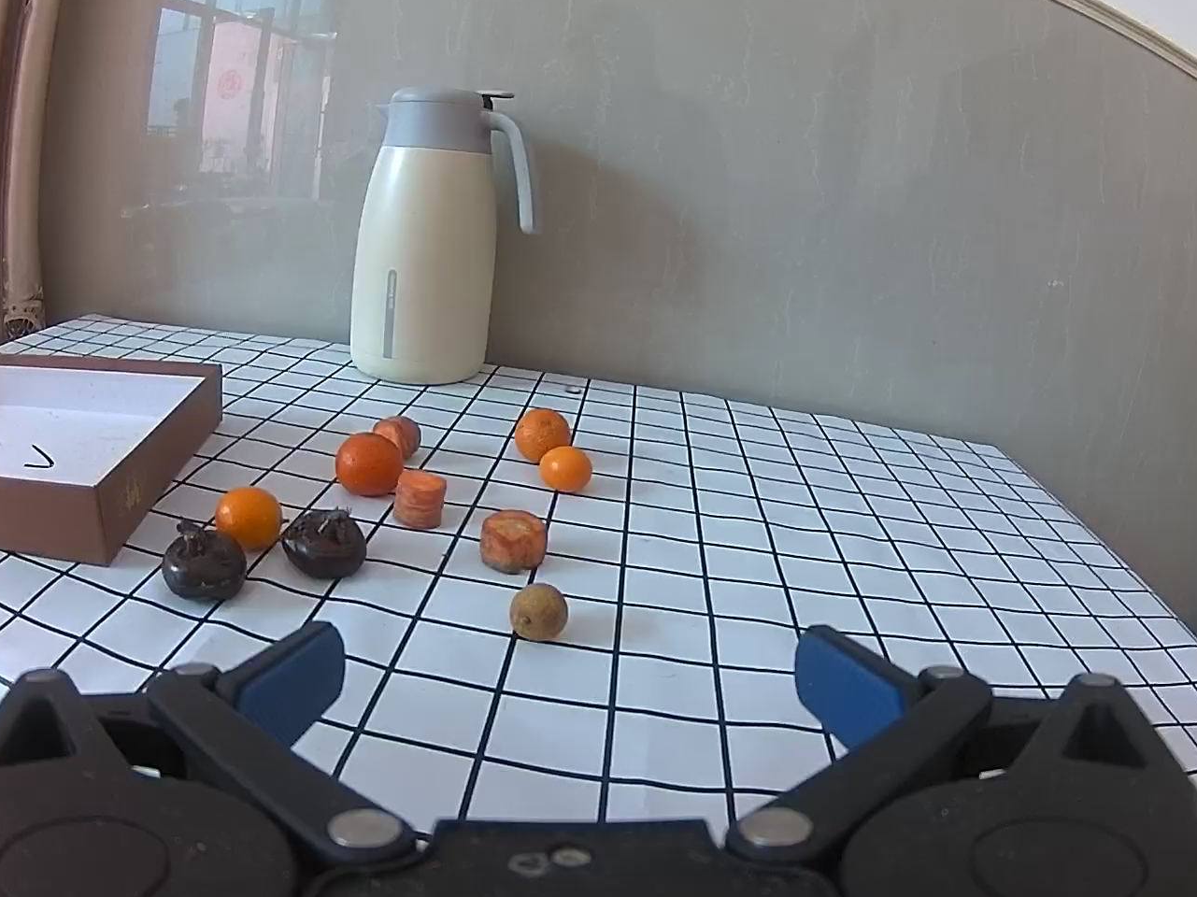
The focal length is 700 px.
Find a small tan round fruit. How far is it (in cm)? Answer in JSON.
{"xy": [540, 612], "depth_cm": 30.9}
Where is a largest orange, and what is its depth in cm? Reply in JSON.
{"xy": [368, 464], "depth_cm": 41.6}
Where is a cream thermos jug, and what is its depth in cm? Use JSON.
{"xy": [426, 241], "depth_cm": 58.4}
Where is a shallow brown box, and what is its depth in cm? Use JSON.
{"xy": [57, 451], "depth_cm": 40.3}
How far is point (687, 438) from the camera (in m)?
0.60
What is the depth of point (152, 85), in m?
0.66
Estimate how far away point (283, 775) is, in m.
0.06
